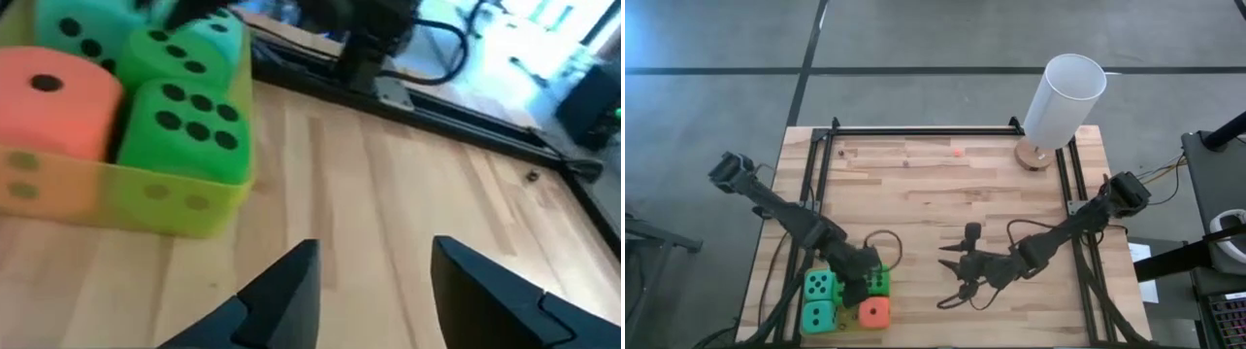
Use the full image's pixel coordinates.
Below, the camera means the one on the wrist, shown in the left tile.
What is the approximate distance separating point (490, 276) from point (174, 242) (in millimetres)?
280

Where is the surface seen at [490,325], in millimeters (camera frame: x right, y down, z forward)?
(30, 26, 71)

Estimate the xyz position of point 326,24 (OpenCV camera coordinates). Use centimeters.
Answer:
(1.2, -10.3, 30.4)

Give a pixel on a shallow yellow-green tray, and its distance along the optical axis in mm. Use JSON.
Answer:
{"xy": [92, 198], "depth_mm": 288}

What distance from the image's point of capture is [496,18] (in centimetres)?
453.4

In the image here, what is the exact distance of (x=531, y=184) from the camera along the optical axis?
0.593m

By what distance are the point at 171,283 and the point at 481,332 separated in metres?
0.260

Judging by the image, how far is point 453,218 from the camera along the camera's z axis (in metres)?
0.470

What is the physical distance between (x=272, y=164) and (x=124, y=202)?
161 millimetres

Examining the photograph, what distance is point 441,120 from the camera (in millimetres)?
595

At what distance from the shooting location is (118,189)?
284 mm

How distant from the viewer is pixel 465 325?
0.081m

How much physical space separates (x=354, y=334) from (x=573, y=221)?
407 millimetres

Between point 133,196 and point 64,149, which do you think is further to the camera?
point 133,196

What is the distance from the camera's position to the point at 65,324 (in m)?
0.258

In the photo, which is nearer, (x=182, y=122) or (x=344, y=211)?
(x=182, y=122)

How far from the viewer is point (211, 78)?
344 mm

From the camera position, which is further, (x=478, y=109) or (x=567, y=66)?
(x=567, y=66)
